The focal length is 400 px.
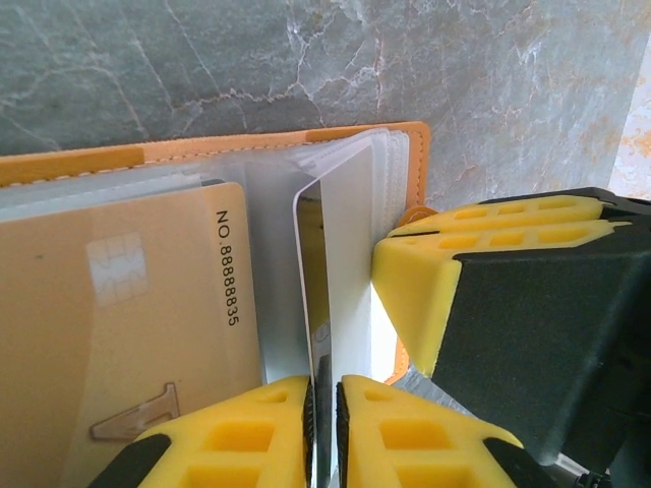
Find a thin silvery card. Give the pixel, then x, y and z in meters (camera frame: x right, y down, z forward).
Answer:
[315, 275], at (-0.001, 0.006, 0.085)

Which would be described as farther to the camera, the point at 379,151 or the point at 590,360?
the point at 379,151

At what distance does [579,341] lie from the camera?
84mm

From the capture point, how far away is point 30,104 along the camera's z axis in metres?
0.061

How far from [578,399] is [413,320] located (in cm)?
4.0

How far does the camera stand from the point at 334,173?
9.5 centimetres

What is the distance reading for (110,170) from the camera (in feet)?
0.223

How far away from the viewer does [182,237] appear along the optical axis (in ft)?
0.235

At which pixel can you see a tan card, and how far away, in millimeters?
(132,336), 69 millimeters

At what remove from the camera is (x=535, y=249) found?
0.291 feet

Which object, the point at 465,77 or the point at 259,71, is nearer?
the point at 259,71

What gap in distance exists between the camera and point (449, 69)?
146 mm

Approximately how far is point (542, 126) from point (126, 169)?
25.0cm

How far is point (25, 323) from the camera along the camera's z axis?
0.190ft

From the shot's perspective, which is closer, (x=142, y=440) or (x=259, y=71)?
(x=142, y=440)

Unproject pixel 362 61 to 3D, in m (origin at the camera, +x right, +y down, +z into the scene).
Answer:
(0.012, -0.052, 0.112)

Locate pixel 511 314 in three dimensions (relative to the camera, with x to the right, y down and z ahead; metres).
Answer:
(0.043, 0.016, 0.090)

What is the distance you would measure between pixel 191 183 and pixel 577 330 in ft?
0.275

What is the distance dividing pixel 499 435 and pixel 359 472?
24 millimetres
